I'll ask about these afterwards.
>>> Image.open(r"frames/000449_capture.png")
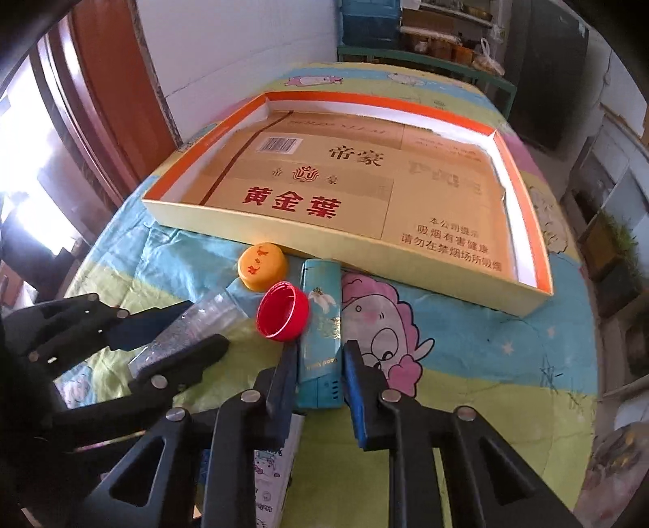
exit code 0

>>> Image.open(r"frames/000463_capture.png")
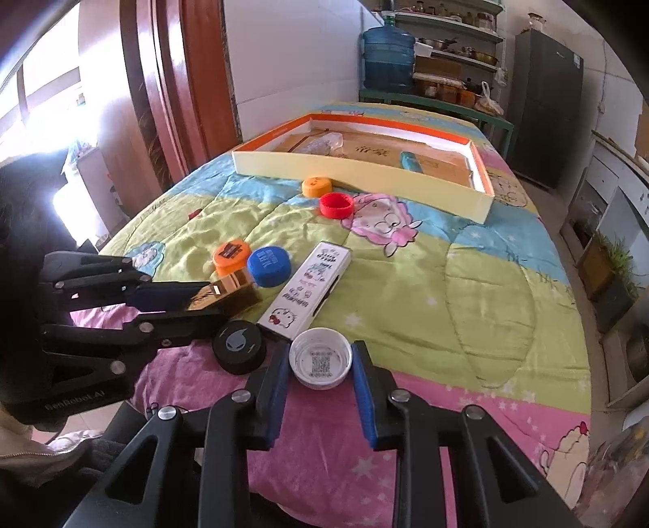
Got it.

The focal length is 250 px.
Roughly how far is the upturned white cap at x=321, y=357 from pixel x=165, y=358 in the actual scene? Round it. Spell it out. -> Nine centimetres
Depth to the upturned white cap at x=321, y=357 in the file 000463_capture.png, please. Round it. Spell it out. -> Twelve centimetres
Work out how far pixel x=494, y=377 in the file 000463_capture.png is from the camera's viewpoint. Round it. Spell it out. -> Eleven centimetres
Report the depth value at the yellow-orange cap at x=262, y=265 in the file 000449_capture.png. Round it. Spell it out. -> Fourteen centimetres
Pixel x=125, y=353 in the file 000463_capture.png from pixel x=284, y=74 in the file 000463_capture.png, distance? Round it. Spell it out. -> Sixty-three centimetres
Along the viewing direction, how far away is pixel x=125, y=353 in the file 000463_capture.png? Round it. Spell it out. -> Eight centimetres
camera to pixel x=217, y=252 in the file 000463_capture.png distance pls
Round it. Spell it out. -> Seventeen centimetres
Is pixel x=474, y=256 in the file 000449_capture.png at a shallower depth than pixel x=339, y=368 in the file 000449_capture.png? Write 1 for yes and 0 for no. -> 0
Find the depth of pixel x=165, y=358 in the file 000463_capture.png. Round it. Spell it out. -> Twelve centimetres
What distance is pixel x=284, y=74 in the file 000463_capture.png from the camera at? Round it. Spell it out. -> Forty-three centimetres
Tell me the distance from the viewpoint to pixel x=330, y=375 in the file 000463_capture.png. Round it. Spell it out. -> Eleven centimetres
